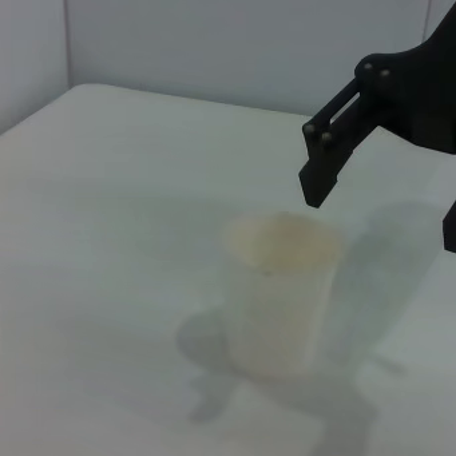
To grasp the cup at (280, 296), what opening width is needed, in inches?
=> 2.4 in
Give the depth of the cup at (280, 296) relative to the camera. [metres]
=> 0.443 m
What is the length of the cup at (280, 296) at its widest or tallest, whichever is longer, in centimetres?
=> 9.9 cm
